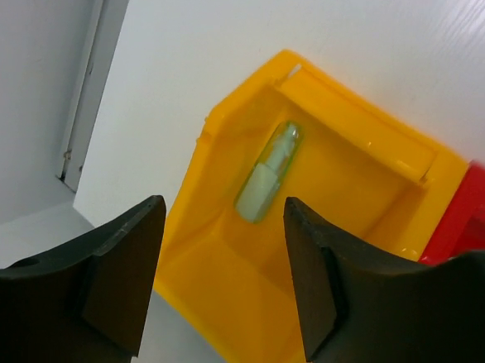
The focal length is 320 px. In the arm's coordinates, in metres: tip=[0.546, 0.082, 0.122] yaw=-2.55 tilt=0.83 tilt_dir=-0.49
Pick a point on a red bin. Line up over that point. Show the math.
Red bin: pixel (475, 206)
Going straight down, the gripper lands at: (290, 169)
Gap right in the picture ≈ 0.105 m
Gap up in the picture ≈ -0.003 m
Picture right, in the arm's axes = (cos(yaw), sin(yaw)) = (cos(-2.55), sin(-2.55)) = (-0.830, -0.558)
Picture up, in the arm's axes = (-sin(yaw), cos(yaw)) = (0.558, -0.830)
Move = gap right × picture right + gap up × picture up = 0.105 × (-0.830, -0.558) + (-0.003) × (0.558, -0.830) = (-0.089, -0.056) m
Target = tip + move = (0.546, 0.082) + (-0.089, -0.056) = (0.457, 0.026) m
Length of the move = √((-0.089)² + (-0.056)²) = 0.105 m
Lined up before moving (within 0.02 m)? 0.105 ≥ 0.02, so no
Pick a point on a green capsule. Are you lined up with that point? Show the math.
Green capsule: pixel (268, 175)
Going straight down, the gripper lands at: (290, 169)
Gap right in the picture ≈ -0.014 m
Gap up in the picture ≈ -0.005 m
Picture right, in the arm's axes = (cos(yaw), sin(yaw)) = (cos(-2.55), sin(-2.55)) = (-0.830, -0.558)
Picture up, in the arm's axes = (-sin(yaw), cos(yaw)) = (0.558, -0.830)
Move = gap right × picture right + gap up × picture up = -0.014 × (-0.830, -0.558) + (-0.005) × (0.558, -0.830) = (0.009, 0.012) m
Target = tip + move = (0.546, 0.082) + (0.009, 0.012) = (0.555, 0.094) m
Length of the move = √(0.009² + 0.012²) = 0.015 m
Lined up (within 0.02 m)? 0.015 < 0.02, so yes
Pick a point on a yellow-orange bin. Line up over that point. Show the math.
Yellow-orange bin: pixel (357, 174)
Going straight down, the gripper lands at: (290, 169)
Gap right in the picture ≈ 0.045 m
Gap up in the picture ≈ 0.000 m
Picture right, in the arm's axes = (cos(yaw), sin(yaw)) = (cos(-2.55), sin(-2.55)) = (-0.830, -0.558)
Picture up, in the arm's axes = (-sin(yaw), cos(yaw)) = (0.558, -0.830)
Move = gap right × picture right + gap up × picture up = 0.045 × (-0.830, -0.558) + 0.000 × (0.558, -0.830) = (-0.037, -0.025) m
Target = tip + move = (0.546, 0.082) + (-0.037, -0.025) = (0.509, 0.057) m
Length of the move = √((-0.037)² + (-0.025)²) = 0.045 m
Lined up before moving (within 0.02 m)? 0.045 ≥ 0.02, so no
